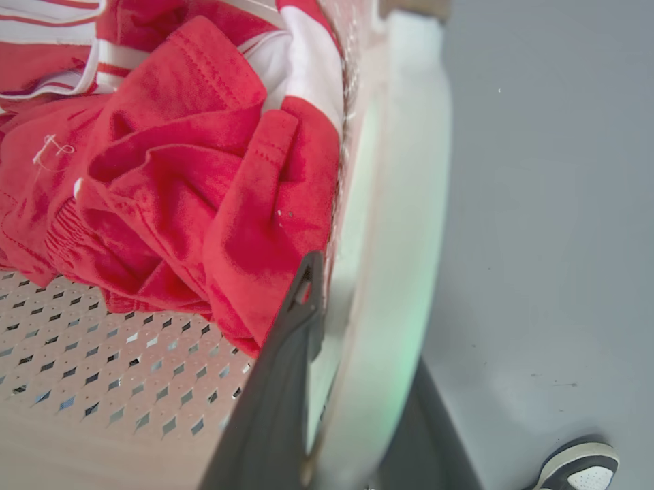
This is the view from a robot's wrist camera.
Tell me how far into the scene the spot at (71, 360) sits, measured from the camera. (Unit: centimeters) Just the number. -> 18.1
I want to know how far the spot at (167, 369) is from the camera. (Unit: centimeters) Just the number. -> 18.1
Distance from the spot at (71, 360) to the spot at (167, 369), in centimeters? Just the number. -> 5.4
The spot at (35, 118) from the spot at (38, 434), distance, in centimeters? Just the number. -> 17.3
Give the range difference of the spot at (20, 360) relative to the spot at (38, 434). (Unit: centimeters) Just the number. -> 3.1
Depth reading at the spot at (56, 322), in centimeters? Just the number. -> 20.0
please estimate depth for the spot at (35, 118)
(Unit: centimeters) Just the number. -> 19.3
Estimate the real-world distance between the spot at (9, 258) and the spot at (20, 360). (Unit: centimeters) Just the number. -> 7.3
